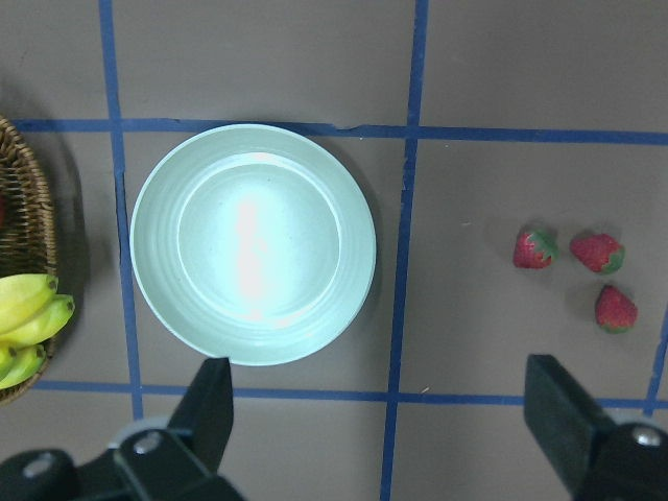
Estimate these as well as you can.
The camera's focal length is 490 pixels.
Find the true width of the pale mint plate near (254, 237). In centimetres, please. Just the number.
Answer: 19.6
